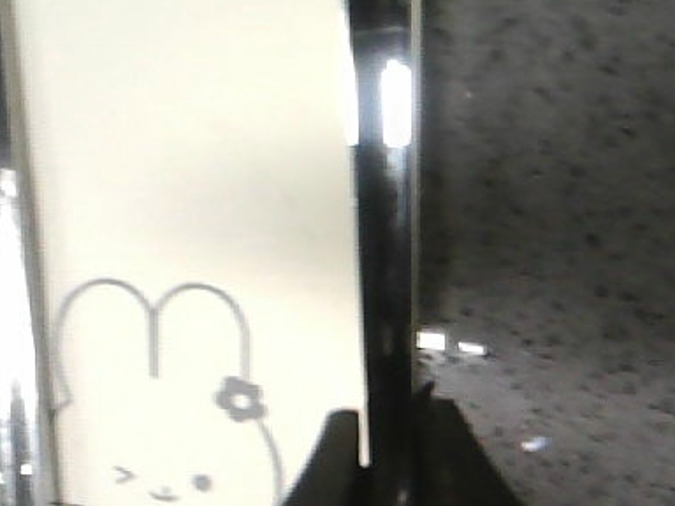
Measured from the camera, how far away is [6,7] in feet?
0.66

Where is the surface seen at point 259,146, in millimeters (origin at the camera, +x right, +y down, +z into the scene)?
(-18, -24, 198)

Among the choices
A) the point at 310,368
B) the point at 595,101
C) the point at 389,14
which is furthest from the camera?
the point at 310,368

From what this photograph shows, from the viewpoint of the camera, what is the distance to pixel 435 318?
0.20 metres

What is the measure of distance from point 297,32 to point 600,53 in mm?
66

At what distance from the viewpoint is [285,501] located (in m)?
0.09

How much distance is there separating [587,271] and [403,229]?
0.10m

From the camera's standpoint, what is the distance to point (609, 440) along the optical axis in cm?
19.6

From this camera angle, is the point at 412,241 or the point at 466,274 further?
the point at 466,274

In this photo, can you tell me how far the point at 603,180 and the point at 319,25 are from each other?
0.234ft

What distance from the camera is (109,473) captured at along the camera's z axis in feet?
0.72

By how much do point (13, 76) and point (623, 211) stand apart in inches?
5.59

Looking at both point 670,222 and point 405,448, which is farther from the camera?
point 670,222

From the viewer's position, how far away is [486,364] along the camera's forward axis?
19.8 centimetres

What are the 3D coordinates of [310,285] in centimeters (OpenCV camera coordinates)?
(-0.6, 0.8, 20.1)

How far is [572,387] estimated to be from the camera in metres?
0.20

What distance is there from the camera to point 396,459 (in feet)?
0.32

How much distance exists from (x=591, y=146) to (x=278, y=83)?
71 millimetres

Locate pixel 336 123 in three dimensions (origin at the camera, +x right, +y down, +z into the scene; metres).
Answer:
(0.000, -0.029, 0.194)

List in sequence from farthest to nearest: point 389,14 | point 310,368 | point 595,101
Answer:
point 310,368 → point 595,101 → point 389,14

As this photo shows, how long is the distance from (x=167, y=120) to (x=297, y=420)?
7.7cm

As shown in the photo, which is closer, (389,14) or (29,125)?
(389,14)

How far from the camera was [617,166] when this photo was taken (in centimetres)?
18.6
